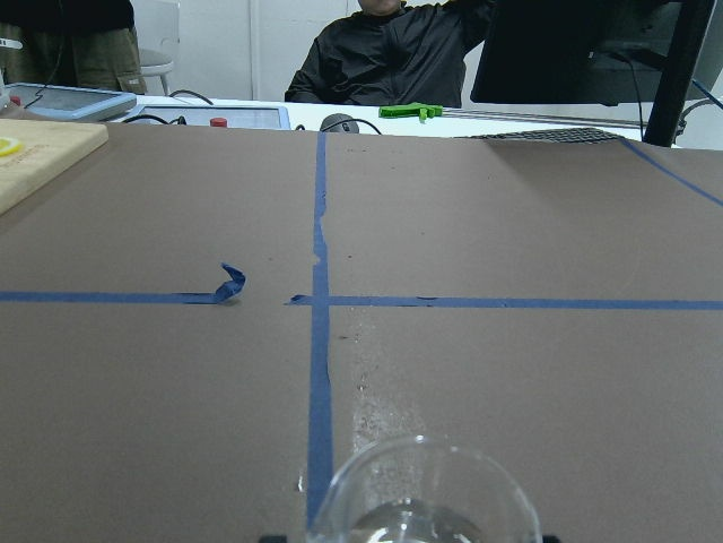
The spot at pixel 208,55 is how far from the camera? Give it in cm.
239.3 centimetres
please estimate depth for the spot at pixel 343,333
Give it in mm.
289 millimetres
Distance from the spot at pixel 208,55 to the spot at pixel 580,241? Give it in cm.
236.4 centimetres
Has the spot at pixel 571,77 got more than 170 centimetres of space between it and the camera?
No
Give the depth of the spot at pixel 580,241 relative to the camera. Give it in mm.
420 millimetres
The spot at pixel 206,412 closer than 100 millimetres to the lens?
No
